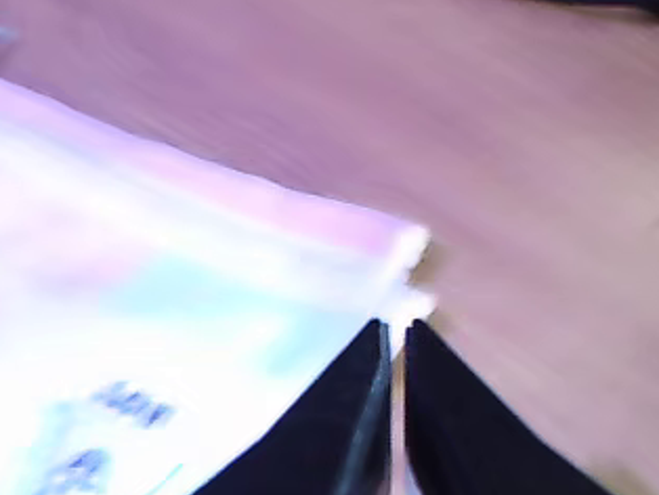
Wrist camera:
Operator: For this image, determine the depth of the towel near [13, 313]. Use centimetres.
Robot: 27.6 cm or so.
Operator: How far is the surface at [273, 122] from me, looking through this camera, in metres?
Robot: Somewhere near 0.301 m.
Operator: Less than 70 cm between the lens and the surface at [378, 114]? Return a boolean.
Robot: True
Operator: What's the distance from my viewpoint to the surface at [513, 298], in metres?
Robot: Maybe 0.267 m.
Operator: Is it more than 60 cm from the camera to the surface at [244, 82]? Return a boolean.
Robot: False
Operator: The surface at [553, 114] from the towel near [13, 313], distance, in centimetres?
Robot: Around 17.1 cm, point to point.
